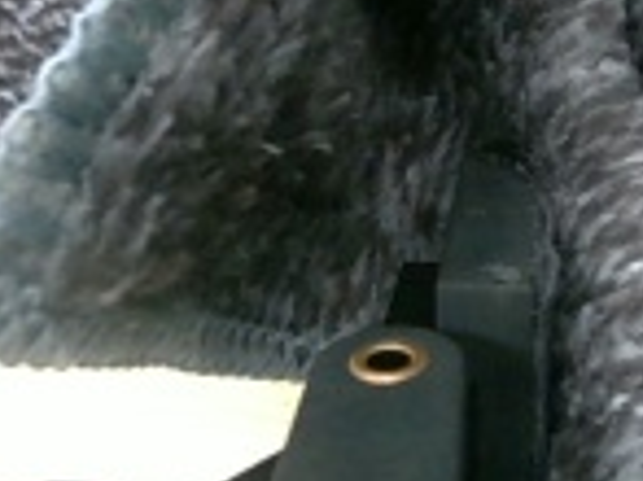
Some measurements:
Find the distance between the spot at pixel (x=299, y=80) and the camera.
4 inches
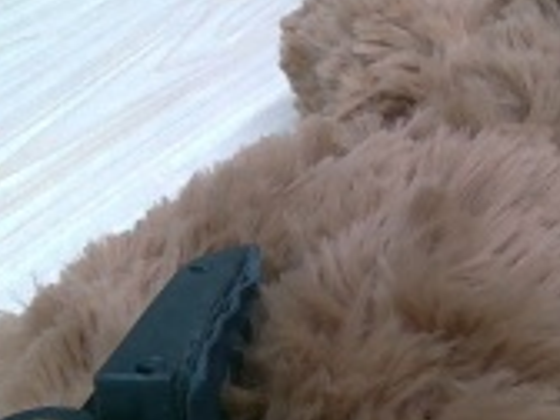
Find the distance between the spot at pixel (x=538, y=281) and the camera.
4 inches
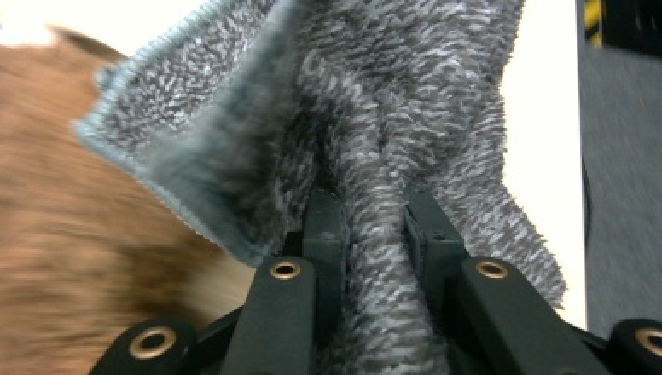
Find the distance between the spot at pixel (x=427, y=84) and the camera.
5 inches
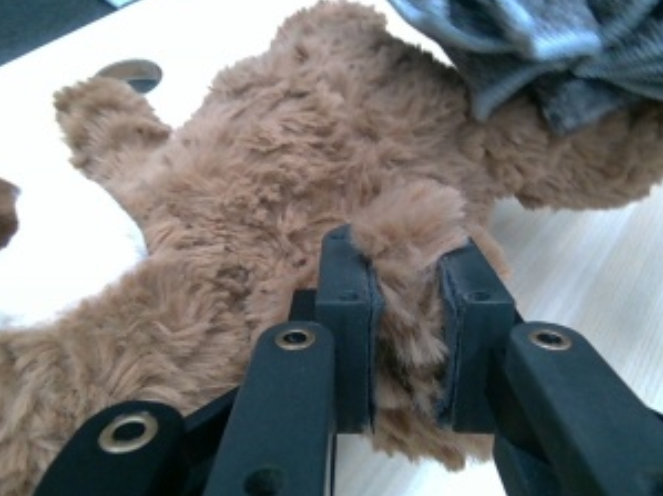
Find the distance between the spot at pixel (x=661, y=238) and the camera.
10 inches
